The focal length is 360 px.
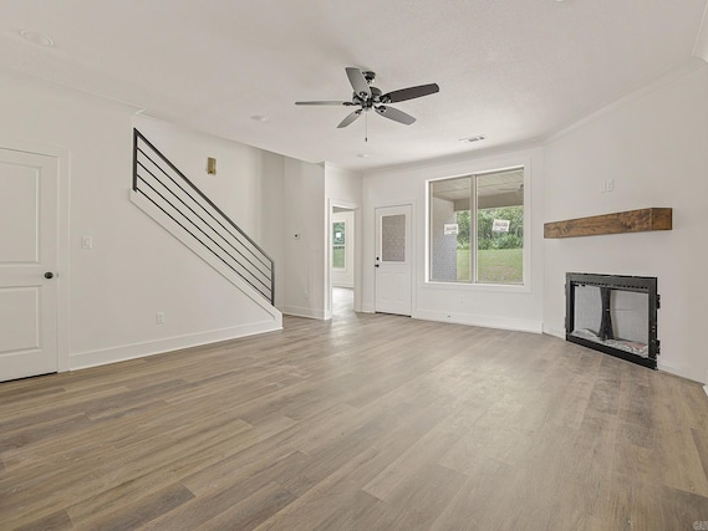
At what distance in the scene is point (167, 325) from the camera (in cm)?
449

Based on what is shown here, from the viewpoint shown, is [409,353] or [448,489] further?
[409,353]

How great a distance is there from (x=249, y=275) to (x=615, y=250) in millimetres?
5815

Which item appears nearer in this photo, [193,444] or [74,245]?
[193,444]

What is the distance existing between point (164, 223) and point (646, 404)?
521 centimetres

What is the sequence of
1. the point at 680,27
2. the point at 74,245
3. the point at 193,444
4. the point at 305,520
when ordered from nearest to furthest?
1. the point at 305,520
2. the point at 193,444
3. the point at 680,27
4. the point at 74,245

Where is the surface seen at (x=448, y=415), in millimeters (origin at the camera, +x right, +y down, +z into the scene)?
(694, 1110, 2662)

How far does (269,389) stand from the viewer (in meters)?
3.16

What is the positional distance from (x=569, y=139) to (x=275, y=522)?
5.56m

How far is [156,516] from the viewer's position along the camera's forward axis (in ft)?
5.18

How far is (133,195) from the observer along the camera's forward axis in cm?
416

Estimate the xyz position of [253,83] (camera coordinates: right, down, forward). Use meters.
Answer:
(-1.03, -1.85, 3.62)

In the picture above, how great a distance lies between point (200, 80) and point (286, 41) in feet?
3.82

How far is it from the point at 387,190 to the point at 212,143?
3443 millimetres

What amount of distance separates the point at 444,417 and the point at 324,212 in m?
4.84

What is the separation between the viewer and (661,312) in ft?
12.4

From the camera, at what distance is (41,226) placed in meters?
3.53

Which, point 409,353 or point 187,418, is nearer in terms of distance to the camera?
point 187,418

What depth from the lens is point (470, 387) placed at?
10.7ft

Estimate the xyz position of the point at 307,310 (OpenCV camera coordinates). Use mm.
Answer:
(-916, 885, 7056)

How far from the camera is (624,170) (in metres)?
4.22

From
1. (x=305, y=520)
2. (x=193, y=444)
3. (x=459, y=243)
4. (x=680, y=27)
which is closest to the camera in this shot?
(x=305, y=520)

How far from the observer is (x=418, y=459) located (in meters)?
2.08
